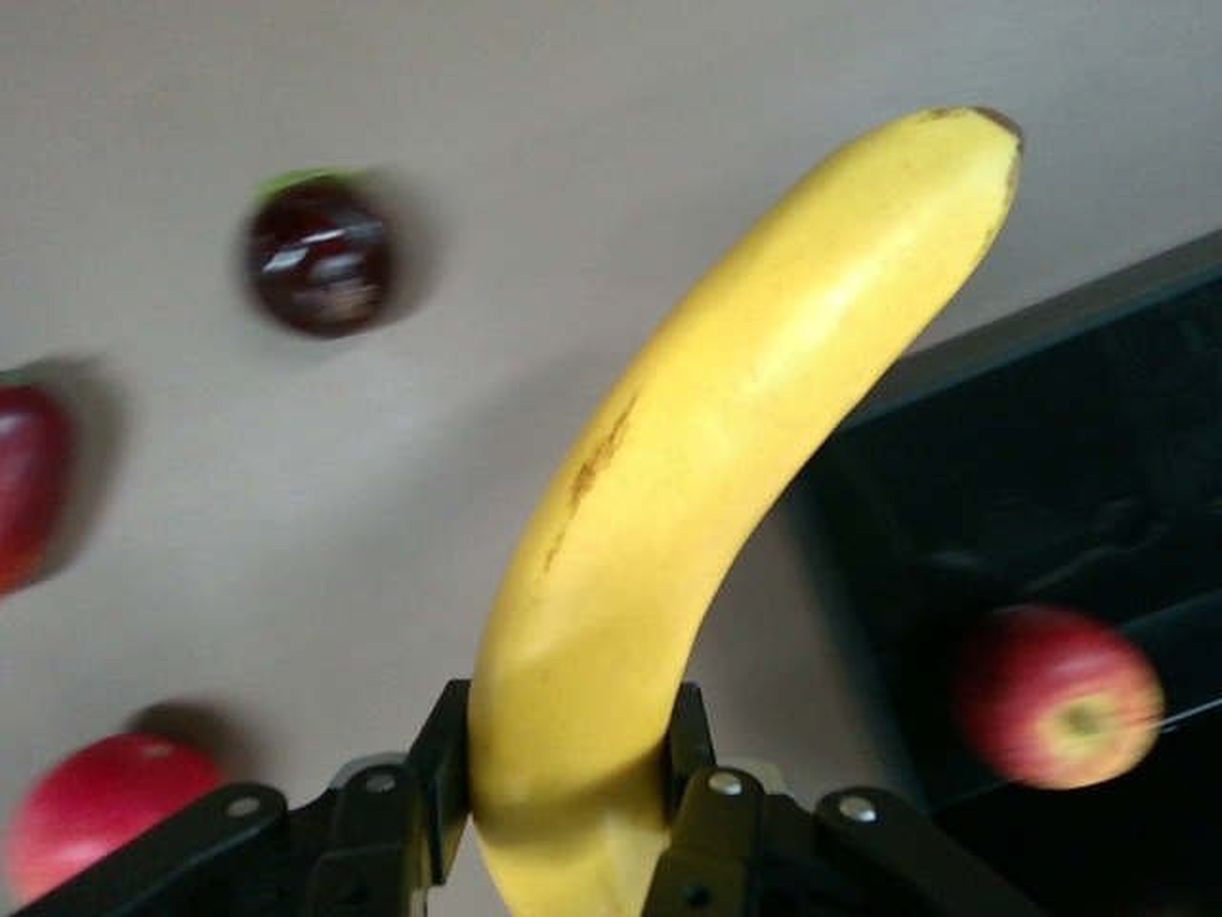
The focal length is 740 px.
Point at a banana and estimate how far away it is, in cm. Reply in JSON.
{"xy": [747, 478], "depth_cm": 12.2}
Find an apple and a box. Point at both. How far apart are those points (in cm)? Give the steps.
Apple: at (1056, 694), depth ≈ 28.9 cm
Box: at (1089, 442), depth ≈ 34.0 cm
Offset in the image plane ≈ 11.1 cm
Depth offset = 34.0 - 28.9 = 5.1 cm
Distance = sqrt(offset in the image plane^2 + depth offset^2) = sqrt(11.1^2 + 5.1^2) = 12.2 cm
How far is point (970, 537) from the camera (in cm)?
34.8
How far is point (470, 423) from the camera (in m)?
0.333
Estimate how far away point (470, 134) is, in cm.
31.0
